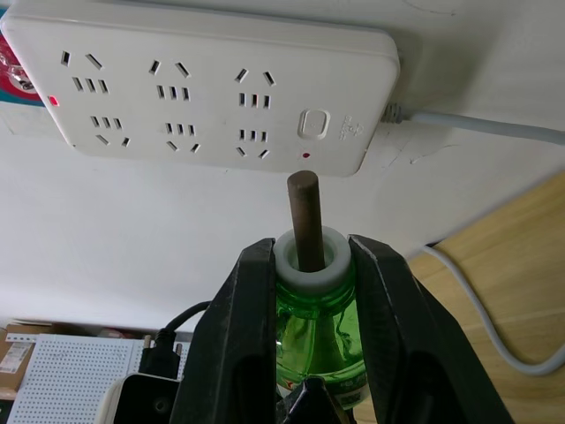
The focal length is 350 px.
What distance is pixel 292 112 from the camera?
0.177m

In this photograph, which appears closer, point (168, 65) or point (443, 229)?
point (168, 65)

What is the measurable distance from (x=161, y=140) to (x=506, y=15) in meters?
0.189

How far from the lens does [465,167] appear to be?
283mm

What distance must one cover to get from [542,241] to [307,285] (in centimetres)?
25.9

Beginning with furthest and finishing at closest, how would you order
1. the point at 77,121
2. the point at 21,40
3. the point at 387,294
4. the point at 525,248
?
the point at 525,248
the point at 77,121
the point at 21,40
the point at 387,294

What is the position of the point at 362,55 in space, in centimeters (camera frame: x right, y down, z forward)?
(3.5, -7.0, 15.1)

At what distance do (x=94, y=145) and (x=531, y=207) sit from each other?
1.049ft

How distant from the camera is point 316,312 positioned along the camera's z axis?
9.0cm

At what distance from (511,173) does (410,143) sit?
0.339ft

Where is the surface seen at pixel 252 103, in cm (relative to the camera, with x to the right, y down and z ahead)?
(-1.5, -5.6, 17.3)

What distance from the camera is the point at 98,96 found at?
17.0 cm

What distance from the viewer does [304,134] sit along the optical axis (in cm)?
19.1

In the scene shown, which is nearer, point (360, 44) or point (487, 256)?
point (360, 44)

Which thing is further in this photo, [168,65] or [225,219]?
[225,219]

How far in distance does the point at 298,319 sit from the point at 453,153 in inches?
8.99

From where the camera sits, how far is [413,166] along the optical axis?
0.283 m

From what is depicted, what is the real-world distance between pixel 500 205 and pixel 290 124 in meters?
0.235

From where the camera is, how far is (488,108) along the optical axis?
216 mm

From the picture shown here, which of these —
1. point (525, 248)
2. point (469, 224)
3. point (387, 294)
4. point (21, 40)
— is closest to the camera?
point (387, 294)

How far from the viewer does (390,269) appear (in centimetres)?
7.7

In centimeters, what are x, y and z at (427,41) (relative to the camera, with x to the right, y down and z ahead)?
(7.5, -9.0, 17.7)

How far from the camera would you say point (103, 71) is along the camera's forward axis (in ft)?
0.516
